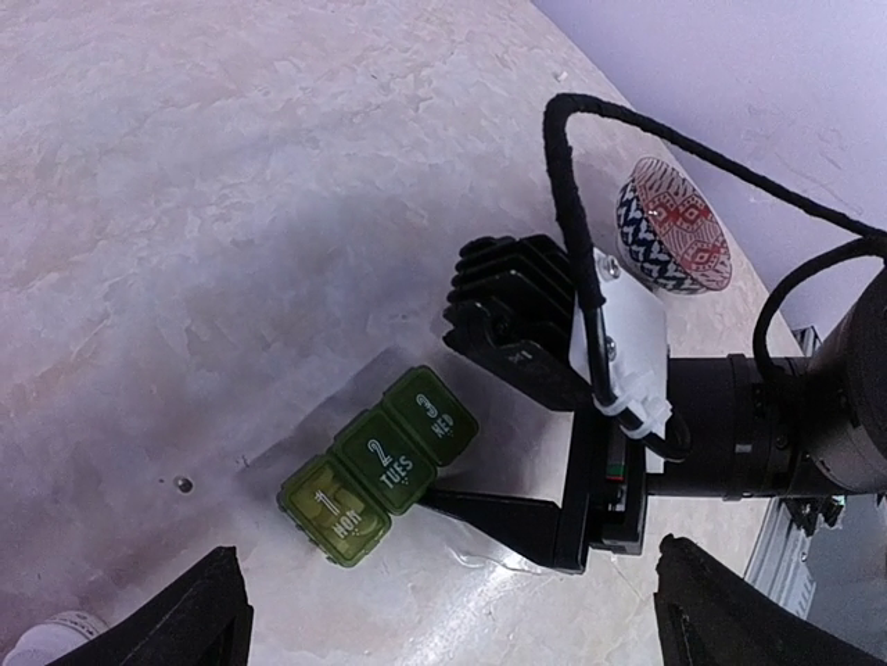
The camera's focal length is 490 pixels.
Distance between the small green square at <420, 403> and the white bottle at <75, 623> please
[centimetres]
17.5

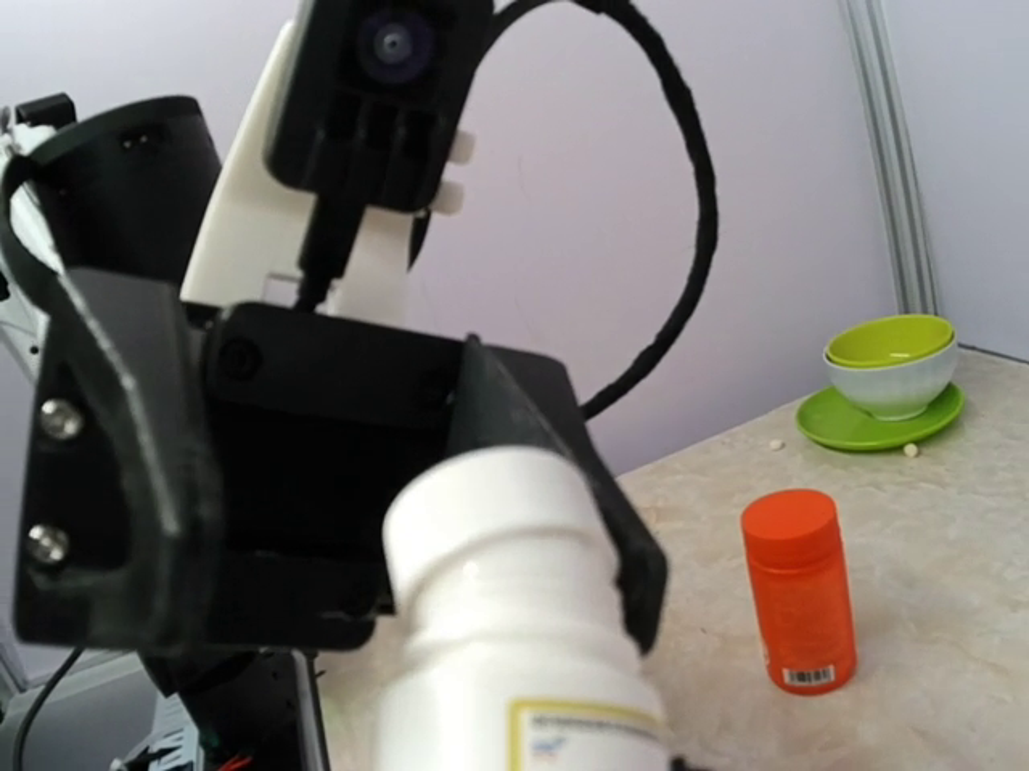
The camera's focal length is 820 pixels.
Distance between the white cap at <494, 493> and the white bottle at <520, 681> please
[centimetres]
2.4

